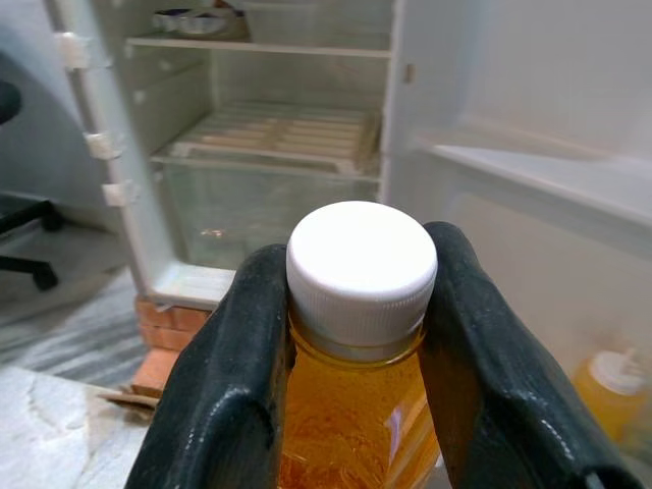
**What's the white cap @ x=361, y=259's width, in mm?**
approximately 25 mm

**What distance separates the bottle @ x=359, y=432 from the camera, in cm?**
approximately 9.5 cm

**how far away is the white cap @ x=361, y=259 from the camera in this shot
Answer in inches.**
approximately 2.9 in

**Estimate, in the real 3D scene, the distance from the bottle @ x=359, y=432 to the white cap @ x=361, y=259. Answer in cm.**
approximately 4.6 cm

